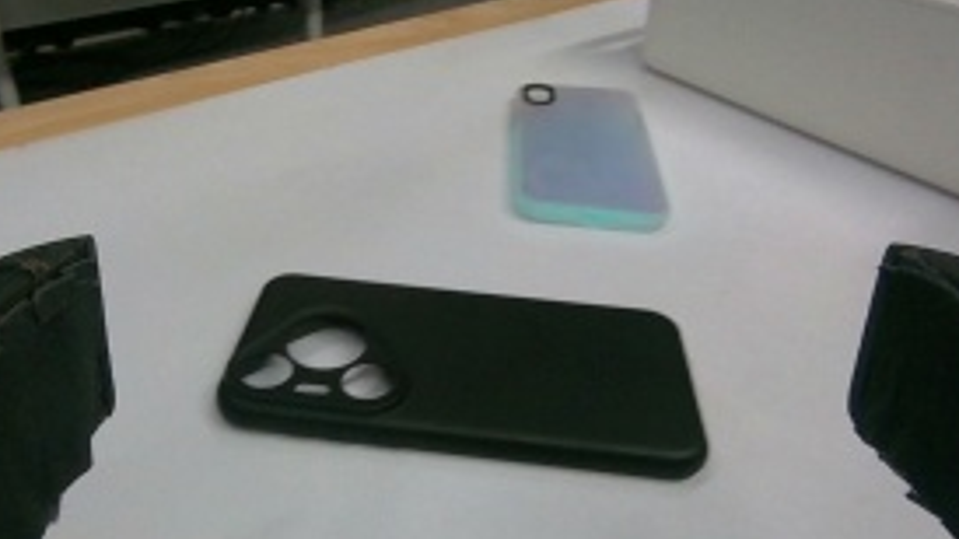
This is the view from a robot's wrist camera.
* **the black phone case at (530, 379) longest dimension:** 16.1 centimetres
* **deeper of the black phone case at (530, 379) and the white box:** the white box
